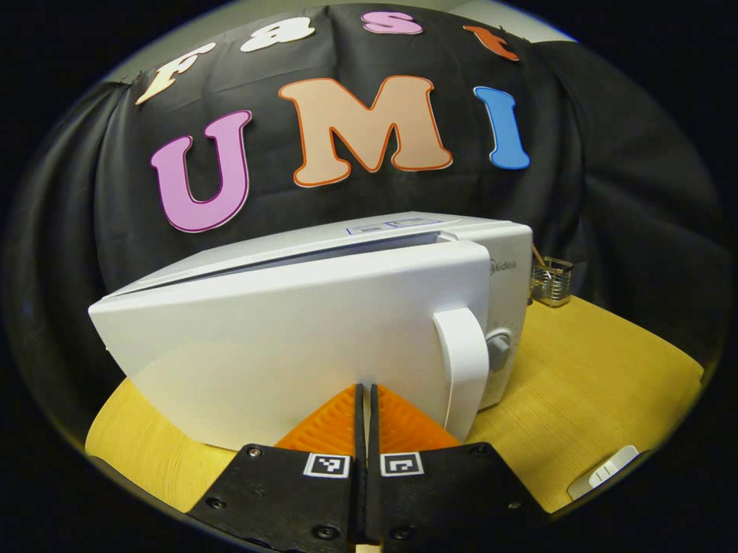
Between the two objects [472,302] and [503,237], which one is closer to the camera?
[472,302]

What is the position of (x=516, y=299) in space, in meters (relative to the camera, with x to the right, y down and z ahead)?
(0.123, 0.022, 0.178)

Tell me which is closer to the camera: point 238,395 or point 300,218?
point 238,395

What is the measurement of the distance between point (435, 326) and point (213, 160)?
0.570m

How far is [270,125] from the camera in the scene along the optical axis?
39.0 centimetres

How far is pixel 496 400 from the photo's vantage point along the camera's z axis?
23.3 cm

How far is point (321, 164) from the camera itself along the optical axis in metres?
0.441

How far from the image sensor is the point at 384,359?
0.133 m

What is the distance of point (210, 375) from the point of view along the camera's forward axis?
122 millimetres

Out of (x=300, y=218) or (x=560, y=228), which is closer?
(x=300, y=218)

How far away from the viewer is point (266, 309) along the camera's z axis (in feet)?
0.377

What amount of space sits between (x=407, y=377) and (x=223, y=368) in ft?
0.377

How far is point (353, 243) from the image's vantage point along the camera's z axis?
161 mm

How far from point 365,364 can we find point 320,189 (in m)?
0.429

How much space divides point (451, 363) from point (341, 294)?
0.070m

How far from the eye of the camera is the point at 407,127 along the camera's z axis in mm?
434

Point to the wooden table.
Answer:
[604,384]

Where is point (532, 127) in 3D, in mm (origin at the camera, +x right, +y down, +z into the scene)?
(467, -488, 451)
